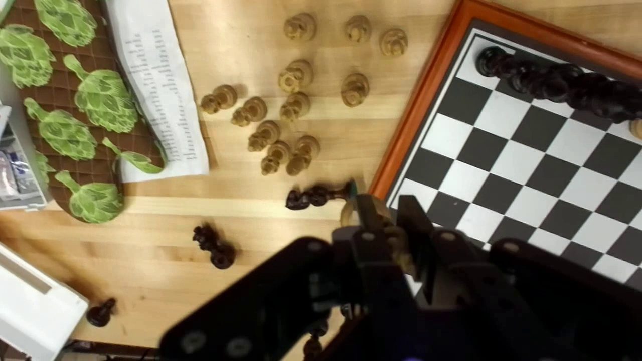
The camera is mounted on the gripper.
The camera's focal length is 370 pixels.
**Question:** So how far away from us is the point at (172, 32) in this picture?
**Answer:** 41.5 cm

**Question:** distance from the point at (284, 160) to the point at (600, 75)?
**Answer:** 30.8 cm

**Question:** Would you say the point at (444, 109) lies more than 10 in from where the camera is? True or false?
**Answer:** true

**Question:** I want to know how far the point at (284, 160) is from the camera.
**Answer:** 43.7 cm

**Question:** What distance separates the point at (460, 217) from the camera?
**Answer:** 42.0 cm

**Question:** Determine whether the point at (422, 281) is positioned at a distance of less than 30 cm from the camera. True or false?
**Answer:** true

